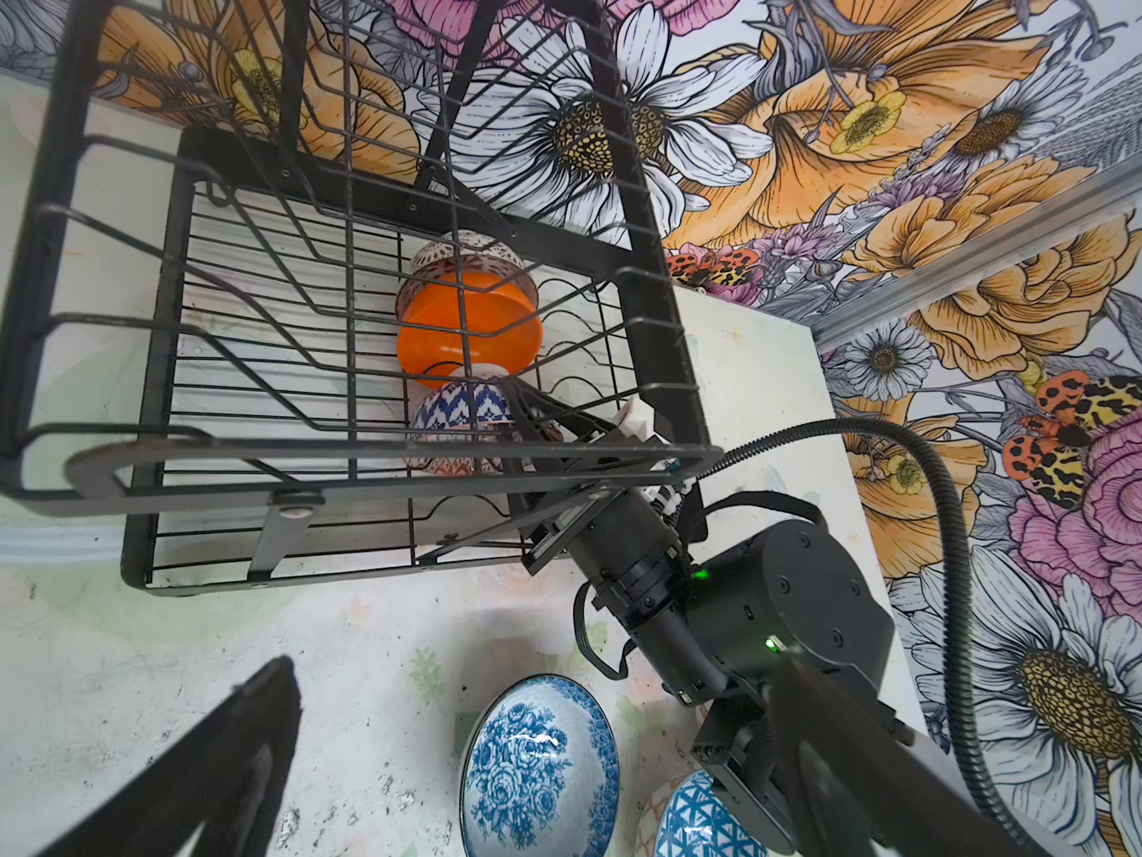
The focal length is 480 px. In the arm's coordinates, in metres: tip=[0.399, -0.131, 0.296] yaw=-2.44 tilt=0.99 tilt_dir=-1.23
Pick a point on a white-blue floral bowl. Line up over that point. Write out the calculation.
White-blue floral bowl: at (542, 772)
Going straight down, the gripper lands at: (327, 664)
Offset right in the image ≈ 0.158 m
Offset up in the image ≈ -0.069 m
Image right, in the arm's axes = (cos(yaw), sin(yaw)) = (cos(-2.44), sin(-2.44)) = (-0.764, -0.645)
Image up, in the arm's axes = (-sin(yaw), cos(yaw)) = (0.645, -0.764)
Move = offset right × image right + offset up × image up = 0.158 × (-0.764, -0.645) + (-0.069) × (0.645, -0.764) = (-0.165, -0.049) m
Target = tip + move = (0.399, -0.131) + (-0.165, -0.049) = (0.234, -0.180) m
Length of the move = √((-0.165)² + (-0.049)²) = 0.172 m
Lined up already (within 0.02 m)? 0.172 ≥ 0.02, so no
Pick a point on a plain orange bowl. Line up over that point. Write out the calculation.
Plain orange bowl: at (428, 349)
Going straight down, the gripper lands at: (327, 664)
Offset right in the image ≈ 0.030 m
Offset up in the image ≈ 0.203 m
Image right, in the arm's axes = (cos(yaw), sin(yaw)) = (cos(-2.44), sin(-2.44)) = (-0.764, -0.645)
Image up, in the arm's axes = (-sin(yaw), cos(yaw)) = (0.645, -0.764)
Move = offset right × image right + offset up × image up = 0.030 × (-0.764, -0.645) + 0.203 × (0.645, -0.764) = (0.108, -0.174) m
Target = tip + move = (0.399, -0.131) + (0.108, -0.174) = (0.507, -0.305) m
Length of the move = √(0.108² + (-0.174)²) = 0.205 m
Lined up already (within 0.02 m)? 0.205 ≥ 0.02, so no
